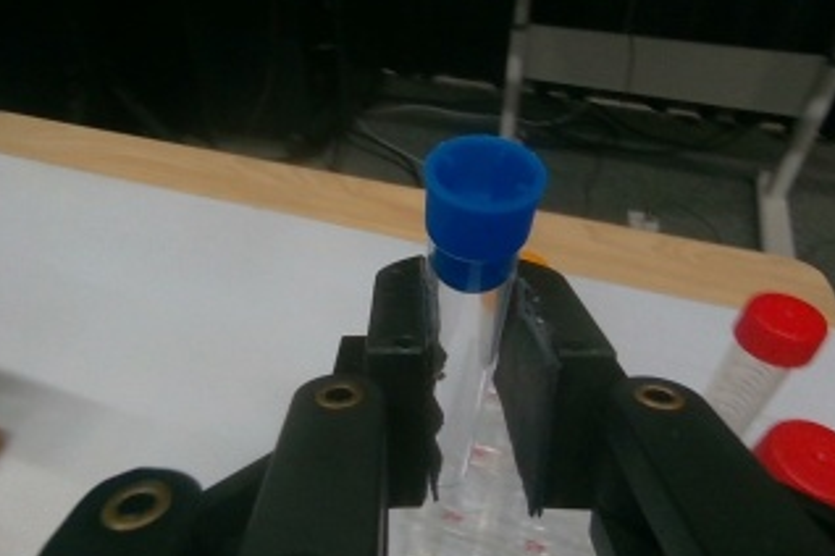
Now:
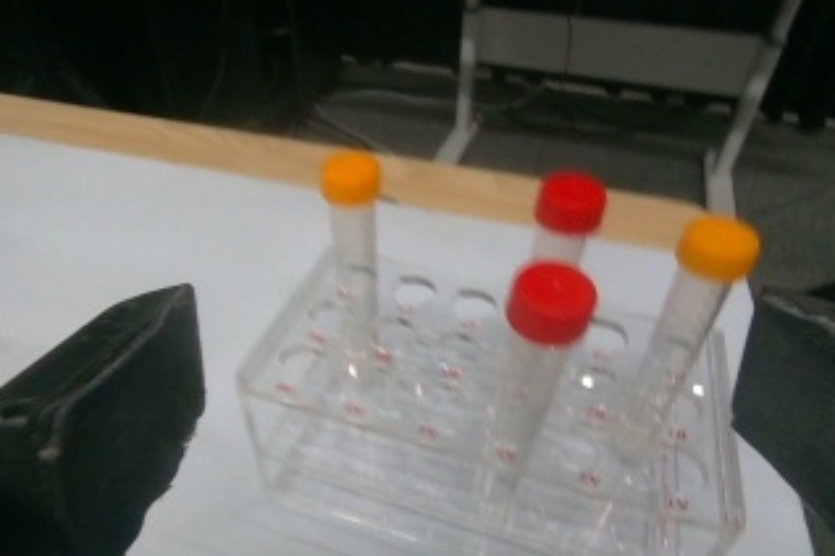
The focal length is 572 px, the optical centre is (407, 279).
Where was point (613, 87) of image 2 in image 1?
[660, 104]
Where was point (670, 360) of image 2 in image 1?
out of view
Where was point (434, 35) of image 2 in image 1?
[478, 50]
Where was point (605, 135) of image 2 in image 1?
[651, 153]
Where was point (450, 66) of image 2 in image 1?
[493, 81]
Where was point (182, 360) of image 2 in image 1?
on the gripper
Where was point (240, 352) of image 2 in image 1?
hidden
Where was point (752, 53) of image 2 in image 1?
[813, 74]
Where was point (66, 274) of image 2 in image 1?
[162, 332]
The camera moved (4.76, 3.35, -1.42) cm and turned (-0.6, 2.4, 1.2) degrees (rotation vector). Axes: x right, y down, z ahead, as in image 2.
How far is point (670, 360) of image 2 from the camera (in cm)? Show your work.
In image 1: out of view, so can't triangulate
Depth by eye ≈ 19.4 cm
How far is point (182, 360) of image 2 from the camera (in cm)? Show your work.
In image 1: it moves with the camera, so can't triangulate
Depth by eye ≈ 8.2 cm
